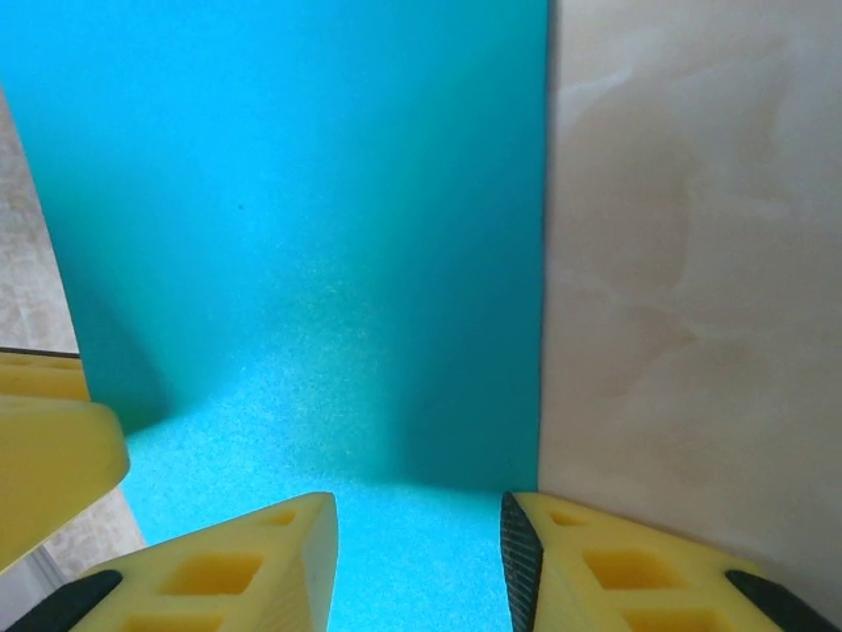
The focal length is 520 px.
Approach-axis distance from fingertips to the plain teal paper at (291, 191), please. 2.9 cm
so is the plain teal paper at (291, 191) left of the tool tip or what yes
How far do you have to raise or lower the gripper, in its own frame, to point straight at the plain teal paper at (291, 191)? up by 5.2 cm
